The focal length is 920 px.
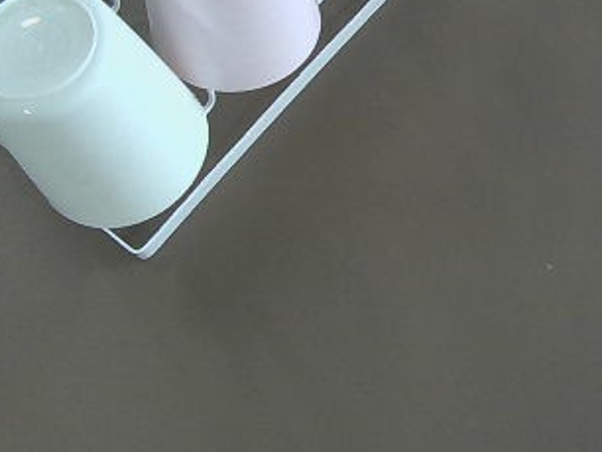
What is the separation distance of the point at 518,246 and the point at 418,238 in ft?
0.168

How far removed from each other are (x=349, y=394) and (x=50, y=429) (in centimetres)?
14.1

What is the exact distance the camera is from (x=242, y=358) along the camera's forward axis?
460mm

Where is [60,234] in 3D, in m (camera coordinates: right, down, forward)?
(-0.120, 0.003, 0.484)

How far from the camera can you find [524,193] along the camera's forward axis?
1.520ft

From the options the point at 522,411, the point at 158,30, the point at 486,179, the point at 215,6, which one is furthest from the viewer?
the point at 486,179

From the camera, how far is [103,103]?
0.333 m

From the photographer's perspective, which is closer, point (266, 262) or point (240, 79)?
point (240, 79)

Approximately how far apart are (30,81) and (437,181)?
0.716 ft

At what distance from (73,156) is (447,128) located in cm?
20.6

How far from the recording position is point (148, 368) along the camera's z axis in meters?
0.464

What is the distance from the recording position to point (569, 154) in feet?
1.528

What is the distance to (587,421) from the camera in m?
0.434

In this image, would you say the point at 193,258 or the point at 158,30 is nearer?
the point at 158,30

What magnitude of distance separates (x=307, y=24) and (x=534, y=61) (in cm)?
15.0

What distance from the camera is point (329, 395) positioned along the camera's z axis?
1.480ft

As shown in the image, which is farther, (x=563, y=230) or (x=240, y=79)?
(x=563, y=230)

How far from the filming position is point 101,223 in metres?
0.390

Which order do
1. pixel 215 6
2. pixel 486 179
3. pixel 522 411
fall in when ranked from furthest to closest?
pixel 486 179 → pixel 522 411 → pixel 215 6

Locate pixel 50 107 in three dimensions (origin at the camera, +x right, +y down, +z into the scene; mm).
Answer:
(-85, -41, 325)

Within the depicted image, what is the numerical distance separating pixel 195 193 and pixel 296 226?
54 mm

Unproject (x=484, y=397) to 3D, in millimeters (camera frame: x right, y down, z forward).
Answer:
(88, 83, 442)

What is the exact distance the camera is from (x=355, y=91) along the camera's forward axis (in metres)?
0.486
